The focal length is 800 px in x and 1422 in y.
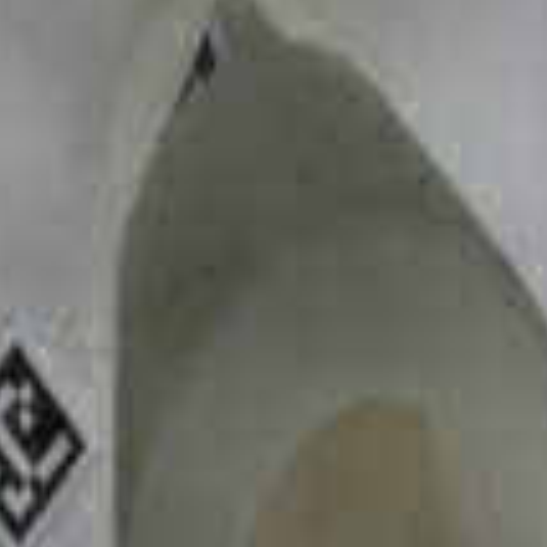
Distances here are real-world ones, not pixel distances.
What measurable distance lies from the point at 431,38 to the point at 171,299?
0.336 feet

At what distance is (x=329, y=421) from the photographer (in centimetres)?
6.3

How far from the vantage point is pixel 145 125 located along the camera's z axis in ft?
0.50

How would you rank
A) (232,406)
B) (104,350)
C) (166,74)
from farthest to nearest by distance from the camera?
(104,350) → (166,74) → (232,406)

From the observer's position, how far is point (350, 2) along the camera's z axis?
0.16 metres

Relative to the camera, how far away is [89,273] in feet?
0.55

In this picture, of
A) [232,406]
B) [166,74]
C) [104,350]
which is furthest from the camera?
[104,350]

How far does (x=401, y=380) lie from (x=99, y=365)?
4.57 inches

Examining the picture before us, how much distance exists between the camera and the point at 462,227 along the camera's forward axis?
0.06 meters

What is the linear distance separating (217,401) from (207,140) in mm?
25

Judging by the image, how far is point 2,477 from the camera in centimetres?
17.4

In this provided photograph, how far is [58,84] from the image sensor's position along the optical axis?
15.8 cm

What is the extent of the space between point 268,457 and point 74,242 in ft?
0.36

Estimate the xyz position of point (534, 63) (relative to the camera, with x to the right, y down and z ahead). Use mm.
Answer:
(54, -24, 162)

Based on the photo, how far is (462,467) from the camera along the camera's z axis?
0.07 meters

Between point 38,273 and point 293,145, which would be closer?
point 293,145

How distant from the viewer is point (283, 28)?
5.79 inches

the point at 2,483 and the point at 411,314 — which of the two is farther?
the point at 2,483

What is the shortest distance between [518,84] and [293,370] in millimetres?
115

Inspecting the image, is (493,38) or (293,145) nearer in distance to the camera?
(293,145)

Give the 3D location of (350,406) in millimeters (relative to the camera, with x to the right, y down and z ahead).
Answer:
(6, 6, 63)

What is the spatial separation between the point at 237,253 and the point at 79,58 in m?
0.10

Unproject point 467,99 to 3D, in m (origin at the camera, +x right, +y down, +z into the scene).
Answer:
(0.040, -0.020, 0.163)
